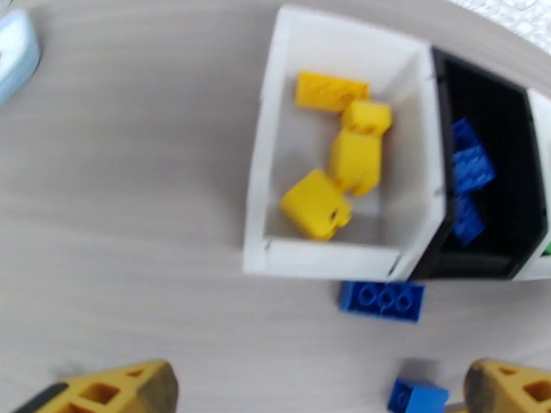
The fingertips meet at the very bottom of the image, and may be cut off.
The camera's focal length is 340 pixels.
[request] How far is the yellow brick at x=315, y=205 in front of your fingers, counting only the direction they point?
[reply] 15.8 cm.
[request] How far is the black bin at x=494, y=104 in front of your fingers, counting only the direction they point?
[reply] 24.5 cm.
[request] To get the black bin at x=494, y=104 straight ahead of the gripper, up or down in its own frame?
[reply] Up.
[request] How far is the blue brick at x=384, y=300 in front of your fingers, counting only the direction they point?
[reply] 14.2 cm.
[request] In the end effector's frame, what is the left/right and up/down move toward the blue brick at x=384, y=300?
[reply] Right 5.5 cm / down 8.7 cm.
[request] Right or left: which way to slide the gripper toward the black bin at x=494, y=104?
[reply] Right.
